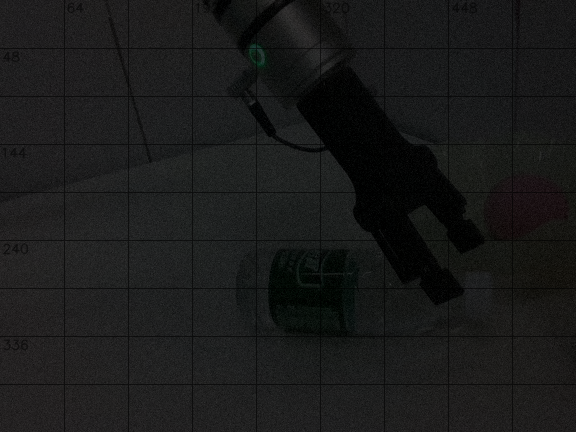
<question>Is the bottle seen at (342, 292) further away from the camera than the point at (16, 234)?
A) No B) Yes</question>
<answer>A</answer>
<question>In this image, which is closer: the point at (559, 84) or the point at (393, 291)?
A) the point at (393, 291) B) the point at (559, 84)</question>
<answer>A</answer>
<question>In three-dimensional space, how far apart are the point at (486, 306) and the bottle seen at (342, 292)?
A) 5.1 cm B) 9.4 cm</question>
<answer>B</answer>
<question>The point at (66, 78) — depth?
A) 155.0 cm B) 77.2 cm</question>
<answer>B</answer>
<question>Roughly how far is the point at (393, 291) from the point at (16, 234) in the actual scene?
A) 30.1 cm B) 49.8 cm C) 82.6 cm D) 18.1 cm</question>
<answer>B</answer>
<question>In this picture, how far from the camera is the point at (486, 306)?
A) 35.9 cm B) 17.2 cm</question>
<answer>A</answer>
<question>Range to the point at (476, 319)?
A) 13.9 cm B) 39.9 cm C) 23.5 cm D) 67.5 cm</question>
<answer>B</answer>
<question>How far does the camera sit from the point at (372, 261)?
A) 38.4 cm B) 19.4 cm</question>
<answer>A</answer>
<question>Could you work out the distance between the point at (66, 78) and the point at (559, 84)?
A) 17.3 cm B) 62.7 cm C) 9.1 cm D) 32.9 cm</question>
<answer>B</answer>
